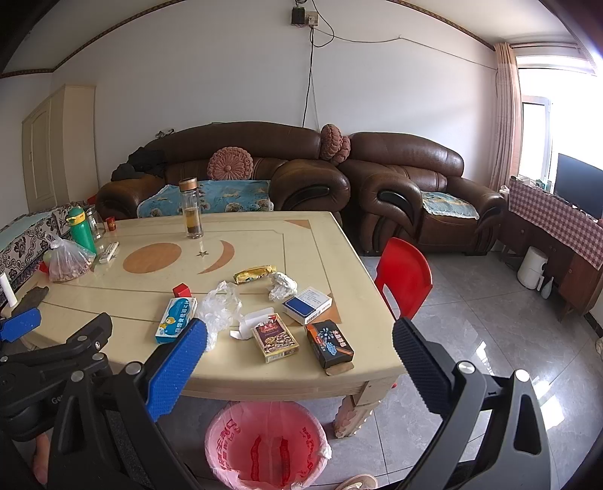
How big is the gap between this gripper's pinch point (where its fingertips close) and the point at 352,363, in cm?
27.6

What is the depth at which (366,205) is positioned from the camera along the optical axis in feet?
4.623

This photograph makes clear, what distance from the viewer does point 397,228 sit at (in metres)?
1.511

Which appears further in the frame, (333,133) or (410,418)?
(333,133)

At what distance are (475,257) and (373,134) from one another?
1.472 m

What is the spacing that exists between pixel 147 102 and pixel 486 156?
394.8cm

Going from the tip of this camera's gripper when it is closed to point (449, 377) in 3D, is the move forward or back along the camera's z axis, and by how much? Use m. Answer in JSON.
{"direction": "back", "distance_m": 0.065}

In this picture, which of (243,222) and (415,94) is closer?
(243,222)

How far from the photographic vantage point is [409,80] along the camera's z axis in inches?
65.98

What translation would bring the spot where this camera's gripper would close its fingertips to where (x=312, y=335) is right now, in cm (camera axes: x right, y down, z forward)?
(2.1, 9.7, 23.6)

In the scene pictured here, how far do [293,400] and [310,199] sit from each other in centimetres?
116.7

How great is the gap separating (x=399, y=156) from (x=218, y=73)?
1.878 m

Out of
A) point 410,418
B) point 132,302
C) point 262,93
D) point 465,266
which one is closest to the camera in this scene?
point 132,302

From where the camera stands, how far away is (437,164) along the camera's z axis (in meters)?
1.860

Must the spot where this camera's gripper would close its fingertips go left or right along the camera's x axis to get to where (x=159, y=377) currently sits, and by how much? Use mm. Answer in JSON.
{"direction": "left", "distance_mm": 55}

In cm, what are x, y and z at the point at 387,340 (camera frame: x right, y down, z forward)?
(16.6, 16.0, 38.9)

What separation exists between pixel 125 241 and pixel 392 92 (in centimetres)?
247.0

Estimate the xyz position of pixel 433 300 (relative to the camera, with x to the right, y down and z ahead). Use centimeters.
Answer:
(80.0, 27.2, 118.6)

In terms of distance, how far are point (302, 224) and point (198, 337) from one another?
78.4 centimetres

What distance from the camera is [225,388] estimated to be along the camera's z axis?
31.6 centimetres

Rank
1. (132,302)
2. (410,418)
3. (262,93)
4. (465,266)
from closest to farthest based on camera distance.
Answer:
(132,302) → (410,418) → (465,266) → (262,93)

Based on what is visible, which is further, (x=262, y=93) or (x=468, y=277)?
(x=262, y=93)

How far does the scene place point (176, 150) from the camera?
1.673 metres

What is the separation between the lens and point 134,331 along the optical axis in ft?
1.192

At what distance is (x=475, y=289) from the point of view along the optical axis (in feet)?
4.133

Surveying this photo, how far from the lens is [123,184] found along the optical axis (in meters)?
1.268

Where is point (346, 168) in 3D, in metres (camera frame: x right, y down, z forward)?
(0.375, -0.682, 1.726)
